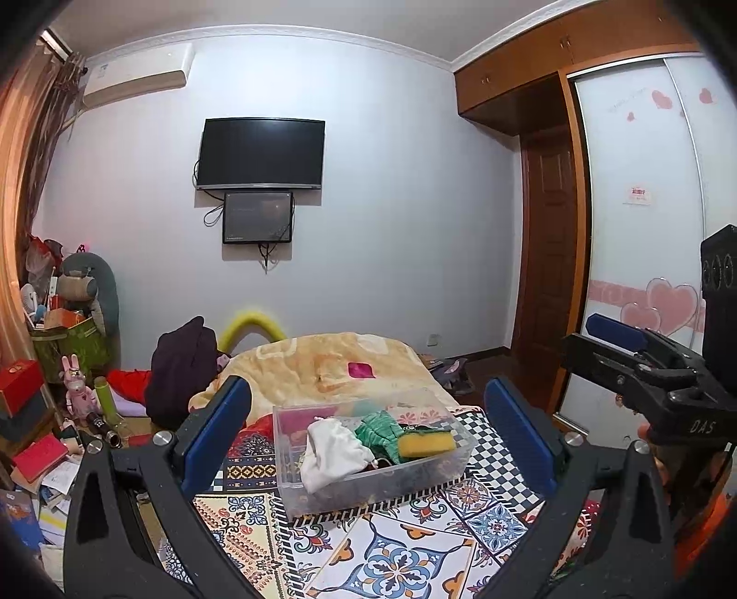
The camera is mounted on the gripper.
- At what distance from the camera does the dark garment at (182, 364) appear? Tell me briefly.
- The depth is 76.5 cm.
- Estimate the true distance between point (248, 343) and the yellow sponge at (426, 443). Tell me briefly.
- They're about 151.3 cm apart.
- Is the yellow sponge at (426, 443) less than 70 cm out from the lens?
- yes
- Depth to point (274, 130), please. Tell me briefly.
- Around 134.8 cm.
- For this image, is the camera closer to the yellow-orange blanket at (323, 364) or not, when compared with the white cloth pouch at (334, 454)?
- no
